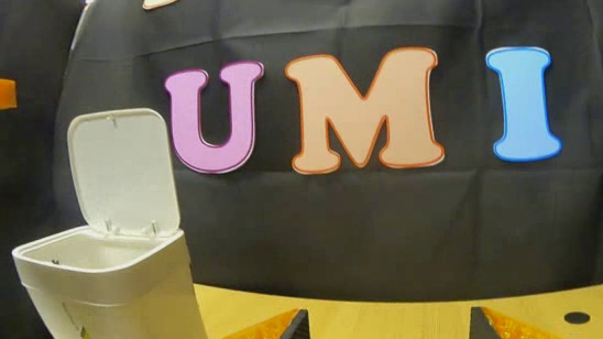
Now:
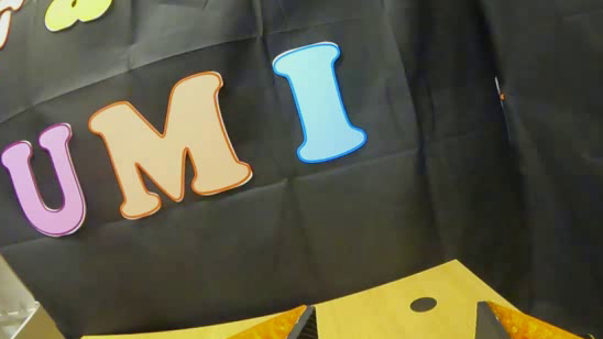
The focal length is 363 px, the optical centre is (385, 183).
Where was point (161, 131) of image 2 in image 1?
[363, 93]
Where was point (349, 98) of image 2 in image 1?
[552, 106]
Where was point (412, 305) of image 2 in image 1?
[566, 317]
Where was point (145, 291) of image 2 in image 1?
[289, 245]
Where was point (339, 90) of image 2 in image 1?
[545, 96]
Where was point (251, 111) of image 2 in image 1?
[457, 96]
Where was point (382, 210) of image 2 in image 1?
[557, 221]
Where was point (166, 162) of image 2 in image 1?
[360, 124]
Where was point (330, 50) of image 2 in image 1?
[542, 56]
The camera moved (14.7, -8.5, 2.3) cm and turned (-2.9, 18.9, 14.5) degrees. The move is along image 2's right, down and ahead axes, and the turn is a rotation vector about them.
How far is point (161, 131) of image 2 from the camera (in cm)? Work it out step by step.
Match in image 1: (363, 93)
Lens distortion: too large to triangulate
Depth by eye ≈ 71.2 cm
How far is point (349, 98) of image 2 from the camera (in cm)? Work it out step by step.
Match in image 1: (552, 106)
Lens distortion: too large to triangulate
Depth by eye ≈ 84.0 cm
